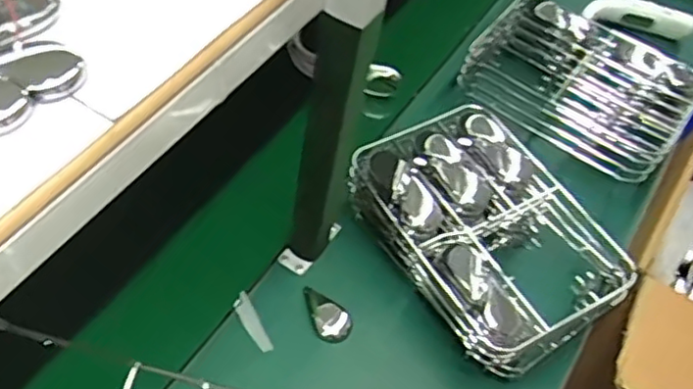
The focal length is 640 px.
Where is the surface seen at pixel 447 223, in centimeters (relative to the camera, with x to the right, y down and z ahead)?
(13.0, 3.9, 86.5)

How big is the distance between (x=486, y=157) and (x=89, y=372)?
604 millimetres

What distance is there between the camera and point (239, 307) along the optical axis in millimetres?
829

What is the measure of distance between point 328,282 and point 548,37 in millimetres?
635

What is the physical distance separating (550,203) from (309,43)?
1.509ft

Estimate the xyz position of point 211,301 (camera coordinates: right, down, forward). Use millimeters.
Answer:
(-176, 139, 817)

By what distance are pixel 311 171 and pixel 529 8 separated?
0.654m

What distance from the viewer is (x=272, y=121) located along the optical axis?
0.699 metres

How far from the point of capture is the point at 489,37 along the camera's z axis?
3.972 feet

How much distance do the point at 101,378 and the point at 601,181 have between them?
0.810m

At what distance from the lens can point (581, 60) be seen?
1.176 m

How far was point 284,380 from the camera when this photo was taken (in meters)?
0.793

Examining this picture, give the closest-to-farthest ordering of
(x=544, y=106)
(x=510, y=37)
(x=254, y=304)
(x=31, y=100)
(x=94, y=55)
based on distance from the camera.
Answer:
1. (x=31, y=100)
2. (x=94, y=55)
3. (x=254, y=304)
4. (x=544, y=106)
5. (x=510, y=37)

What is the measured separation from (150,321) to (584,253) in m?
0.584

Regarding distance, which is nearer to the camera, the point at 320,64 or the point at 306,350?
the point at 320,64

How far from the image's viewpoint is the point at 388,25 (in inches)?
67.76

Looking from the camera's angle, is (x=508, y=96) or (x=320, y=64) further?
(x=508, y=96)

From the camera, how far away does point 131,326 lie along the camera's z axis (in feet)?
2.569

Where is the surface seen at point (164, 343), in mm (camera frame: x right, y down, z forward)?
(-235, 192, 802)

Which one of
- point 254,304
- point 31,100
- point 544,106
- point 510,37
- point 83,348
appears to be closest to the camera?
point 31,100

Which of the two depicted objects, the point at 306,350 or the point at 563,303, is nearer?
the point at 306,350

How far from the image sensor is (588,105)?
110.9 cm

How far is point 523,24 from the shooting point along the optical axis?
1.201 metres
